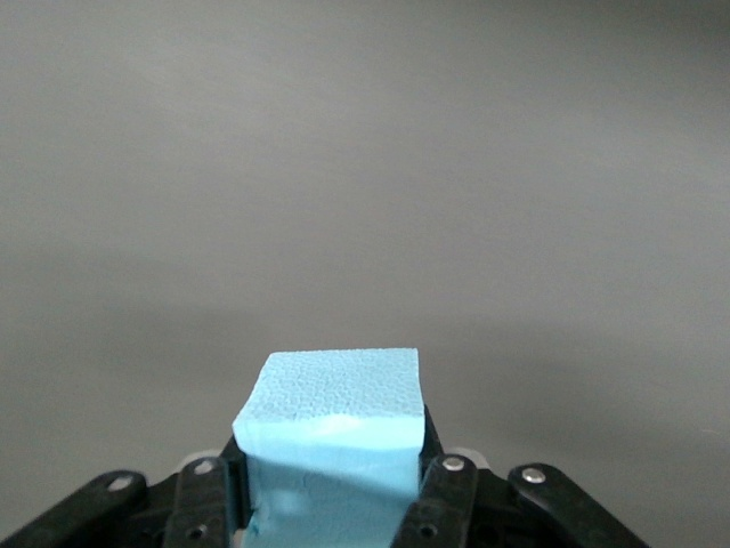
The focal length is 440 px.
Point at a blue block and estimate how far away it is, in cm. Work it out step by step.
Position in the image: (327, 428)
Edges: (241, 448), (420, 448)
Apparent span = 420 - 241 = 179 px
True span ≈ 5.3 cm
Distance from the camera = focal length · true span / apparent span = 440 · 5.3 / 179 = 13.0 cm
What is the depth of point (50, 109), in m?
0.399
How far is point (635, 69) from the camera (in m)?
0.363
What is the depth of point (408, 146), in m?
0.385
